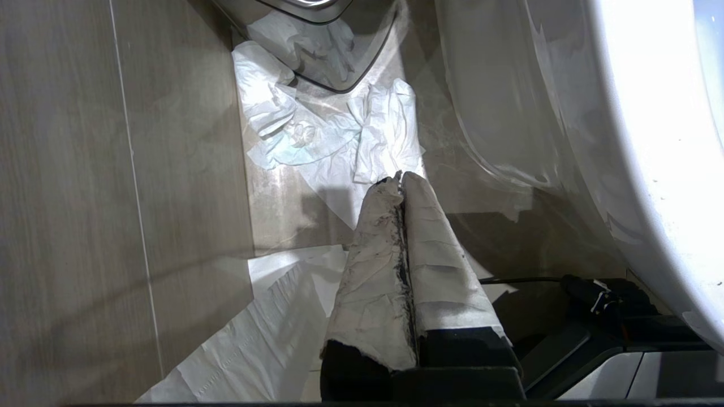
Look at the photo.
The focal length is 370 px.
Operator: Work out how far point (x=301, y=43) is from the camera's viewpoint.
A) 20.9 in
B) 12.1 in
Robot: A)
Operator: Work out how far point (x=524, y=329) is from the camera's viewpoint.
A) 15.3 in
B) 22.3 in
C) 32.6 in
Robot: B)
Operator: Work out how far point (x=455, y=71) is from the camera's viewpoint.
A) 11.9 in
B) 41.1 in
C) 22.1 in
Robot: C)
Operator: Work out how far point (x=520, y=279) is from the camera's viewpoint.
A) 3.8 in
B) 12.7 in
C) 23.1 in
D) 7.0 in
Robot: C)
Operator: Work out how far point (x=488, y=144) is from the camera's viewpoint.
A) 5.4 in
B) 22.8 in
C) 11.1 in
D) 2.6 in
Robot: B)
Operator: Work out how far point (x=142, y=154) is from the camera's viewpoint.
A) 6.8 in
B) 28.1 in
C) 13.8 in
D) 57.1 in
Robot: C)
